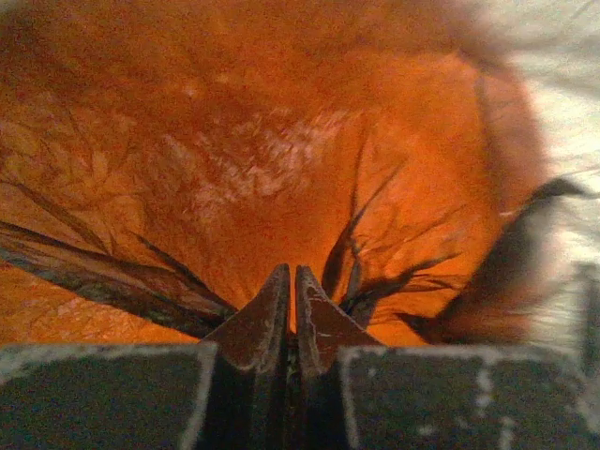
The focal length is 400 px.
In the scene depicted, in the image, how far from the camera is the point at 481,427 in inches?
1.17

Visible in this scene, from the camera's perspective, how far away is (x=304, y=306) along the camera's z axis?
3.99 inches

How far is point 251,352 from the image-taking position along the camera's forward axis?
73 millimetres

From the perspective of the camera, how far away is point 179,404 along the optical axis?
0.100 ft

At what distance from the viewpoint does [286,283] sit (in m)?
0.123

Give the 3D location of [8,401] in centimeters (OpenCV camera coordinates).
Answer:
(-2.3, 1.4, 3.1)

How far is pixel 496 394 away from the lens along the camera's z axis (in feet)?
0.102

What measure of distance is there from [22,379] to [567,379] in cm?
4.4

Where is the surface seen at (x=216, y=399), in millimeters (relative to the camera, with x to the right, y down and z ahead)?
(-7, 14, 33)

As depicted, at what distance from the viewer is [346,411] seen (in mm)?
31

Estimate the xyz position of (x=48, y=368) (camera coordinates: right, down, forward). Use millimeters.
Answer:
(-21, 12, 32)

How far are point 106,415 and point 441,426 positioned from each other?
0.99 inches

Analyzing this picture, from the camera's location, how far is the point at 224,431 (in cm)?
3.6

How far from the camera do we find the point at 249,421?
51 millimetres
